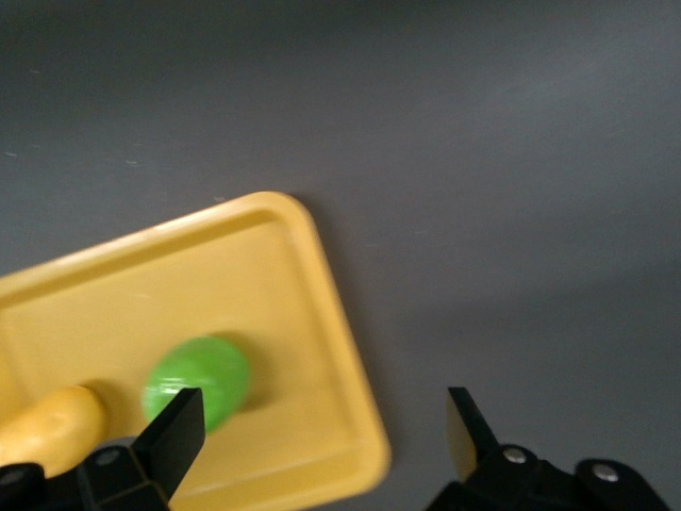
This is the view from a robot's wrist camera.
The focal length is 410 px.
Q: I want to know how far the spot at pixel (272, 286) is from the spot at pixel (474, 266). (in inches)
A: 6.7in
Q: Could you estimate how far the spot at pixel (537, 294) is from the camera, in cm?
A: 34.5cm
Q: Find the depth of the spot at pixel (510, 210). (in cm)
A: 33.9cm
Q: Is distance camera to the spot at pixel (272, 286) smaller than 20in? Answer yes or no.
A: yes
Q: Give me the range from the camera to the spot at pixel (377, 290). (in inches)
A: 13.8in
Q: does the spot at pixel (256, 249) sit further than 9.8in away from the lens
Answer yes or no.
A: yes
